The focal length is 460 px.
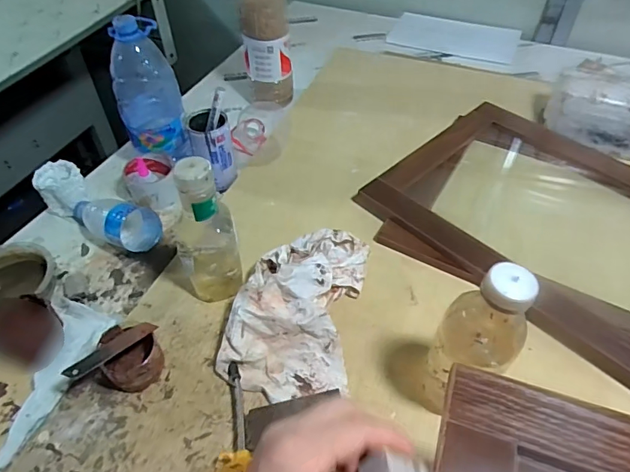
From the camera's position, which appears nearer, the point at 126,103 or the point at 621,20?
the point at 126,103

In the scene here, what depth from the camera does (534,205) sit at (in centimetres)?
69.5

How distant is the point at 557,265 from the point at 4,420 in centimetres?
71.1

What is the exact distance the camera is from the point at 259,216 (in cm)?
70.3

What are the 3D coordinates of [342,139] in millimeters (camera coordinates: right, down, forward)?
(49, -172, 830)

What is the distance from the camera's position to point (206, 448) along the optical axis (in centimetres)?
48.4

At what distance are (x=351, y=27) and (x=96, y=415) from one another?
3.238ft

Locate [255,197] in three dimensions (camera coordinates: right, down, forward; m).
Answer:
(-0.095, -0.062, 0.734)

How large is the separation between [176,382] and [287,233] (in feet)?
0.860

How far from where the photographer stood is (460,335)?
0.413 metres

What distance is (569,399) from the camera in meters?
0.317

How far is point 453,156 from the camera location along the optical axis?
78.7 centimetres

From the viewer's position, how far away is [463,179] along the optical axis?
75.3 centimetres

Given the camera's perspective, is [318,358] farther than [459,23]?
No

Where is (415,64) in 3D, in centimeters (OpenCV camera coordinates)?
(20.9, -35.7, 96.6)

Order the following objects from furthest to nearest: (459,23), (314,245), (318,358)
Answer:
(459,23), (314,245), (318,358)

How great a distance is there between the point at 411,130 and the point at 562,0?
0.521 metres

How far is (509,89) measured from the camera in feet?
3.025

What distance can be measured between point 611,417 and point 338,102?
702 millimetres

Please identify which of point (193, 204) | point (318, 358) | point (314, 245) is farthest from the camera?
point (314, 245)

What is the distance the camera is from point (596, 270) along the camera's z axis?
63.8 cm

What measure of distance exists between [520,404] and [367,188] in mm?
441
